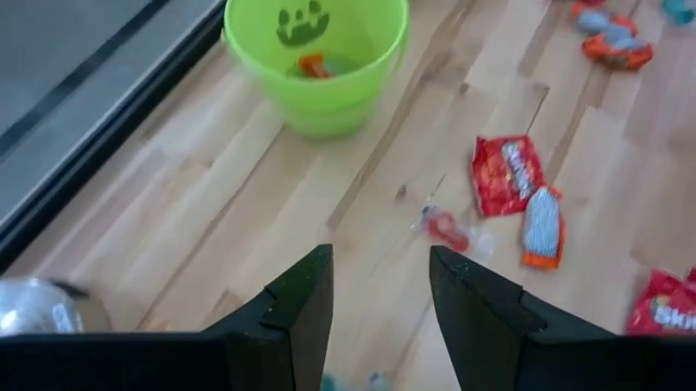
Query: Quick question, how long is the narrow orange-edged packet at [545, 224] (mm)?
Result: 75 millimeters.
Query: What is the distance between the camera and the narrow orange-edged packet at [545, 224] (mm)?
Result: 321 millimeters.
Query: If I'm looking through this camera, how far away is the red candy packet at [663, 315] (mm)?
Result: 302 millimeters.
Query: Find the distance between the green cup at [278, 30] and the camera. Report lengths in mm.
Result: 354 millimeters.
